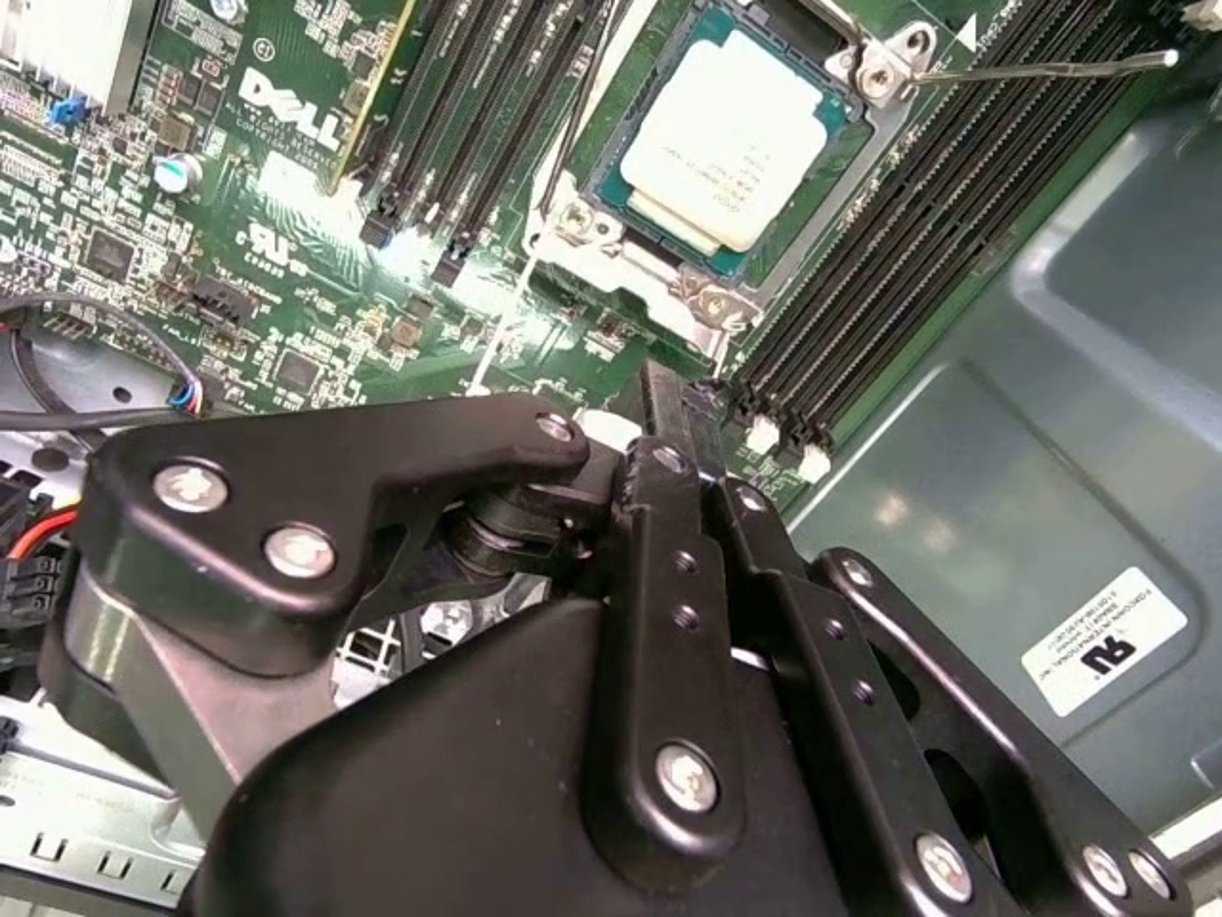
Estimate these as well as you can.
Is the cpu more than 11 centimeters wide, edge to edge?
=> no
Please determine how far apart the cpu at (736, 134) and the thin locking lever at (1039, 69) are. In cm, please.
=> 7
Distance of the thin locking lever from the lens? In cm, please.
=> 15
